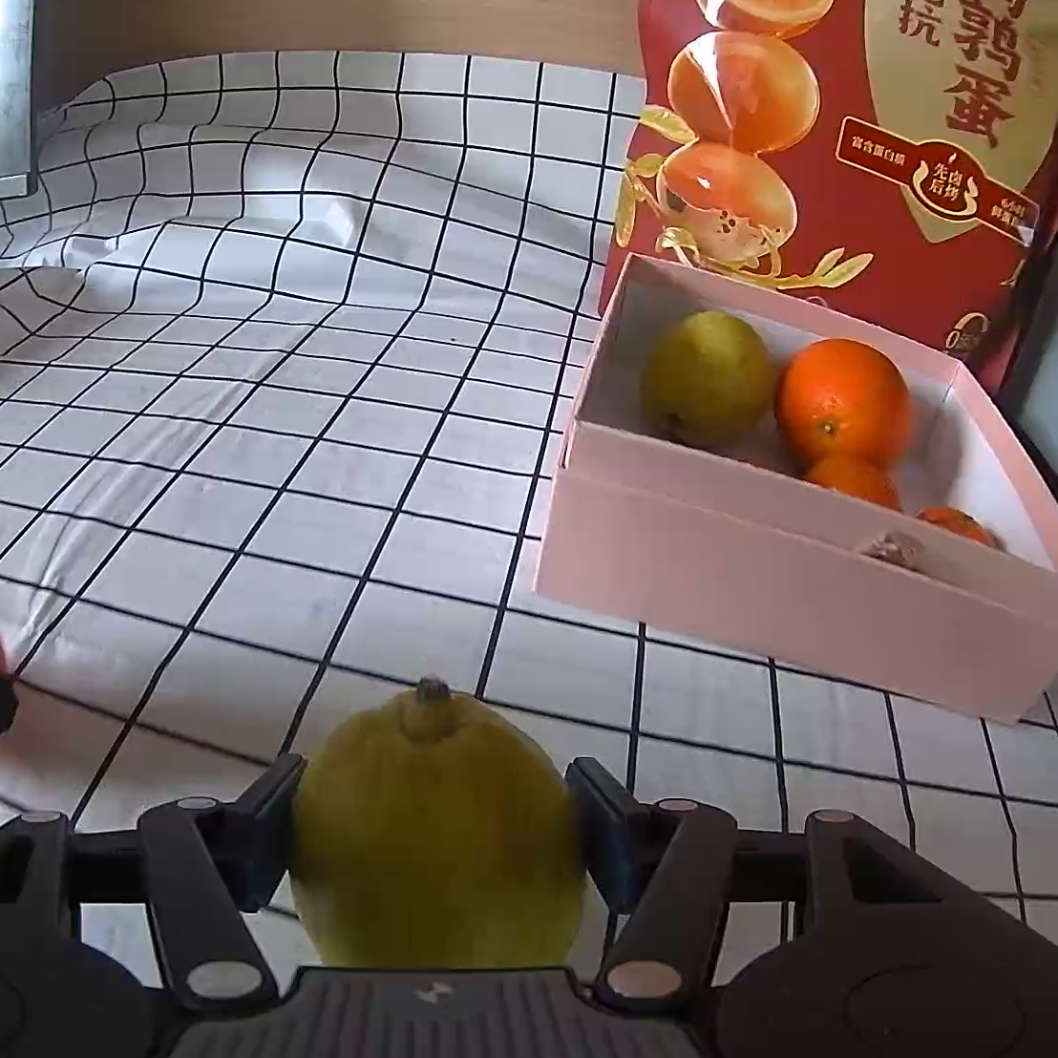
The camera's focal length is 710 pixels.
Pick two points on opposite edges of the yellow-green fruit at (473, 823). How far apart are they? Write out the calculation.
Actual size ≈ 4.4 cm
Edges: (293, 823), (576, 823)
Size in pixels = 576 − 293 = 283 px
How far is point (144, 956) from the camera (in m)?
0.138
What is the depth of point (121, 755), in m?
0.184
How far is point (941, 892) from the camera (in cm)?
6.2
